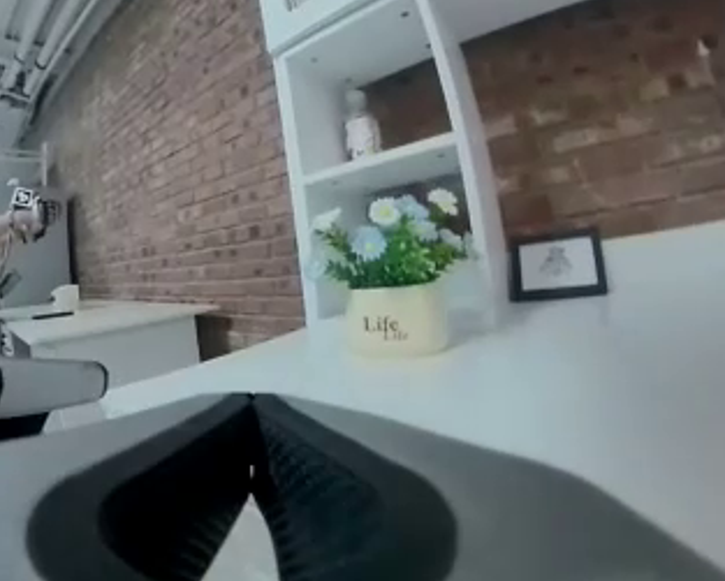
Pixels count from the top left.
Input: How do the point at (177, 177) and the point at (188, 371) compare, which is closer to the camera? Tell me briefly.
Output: That's the point at (188, 371).
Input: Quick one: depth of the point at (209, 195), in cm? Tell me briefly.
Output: Close to 110.0 centimeters.
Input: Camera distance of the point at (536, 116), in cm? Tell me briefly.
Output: Roughly 64.8 centimeters from the viewpoint.
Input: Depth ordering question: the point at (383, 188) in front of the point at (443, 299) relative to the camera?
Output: no
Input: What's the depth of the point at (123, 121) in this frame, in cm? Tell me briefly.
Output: 131.5 centimeters.
